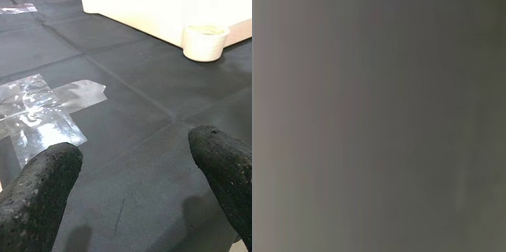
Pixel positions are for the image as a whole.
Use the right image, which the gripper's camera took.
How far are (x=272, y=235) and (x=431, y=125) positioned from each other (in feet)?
0.09

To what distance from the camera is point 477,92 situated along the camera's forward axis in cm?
4.8

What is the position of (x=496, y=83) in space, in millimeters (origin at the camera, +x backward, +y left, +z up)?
(-47, -11, 4)

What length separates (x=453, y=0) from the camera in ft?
0.14

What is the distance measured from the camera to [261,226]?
0.06 meters

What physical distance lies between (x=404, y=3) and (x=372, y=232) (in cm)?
2.8

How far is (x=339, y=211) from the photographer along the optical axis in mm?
56

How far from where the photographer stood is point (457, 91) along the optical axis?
0.05 meters

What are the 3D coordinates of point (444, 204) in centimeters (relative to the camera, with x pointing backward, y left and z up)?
(-5.4, -0.7, -0.9)

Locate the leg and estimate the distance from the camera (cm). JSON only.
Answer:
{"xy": [400, 79], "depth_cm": 4.7}

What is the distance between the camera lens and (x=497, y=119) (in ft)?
0.16

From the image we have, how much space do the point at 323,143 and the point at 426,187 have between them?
0.040ft

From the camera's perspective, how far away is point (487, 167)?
5.2 cm

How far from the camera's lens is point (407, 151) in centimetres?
5.1
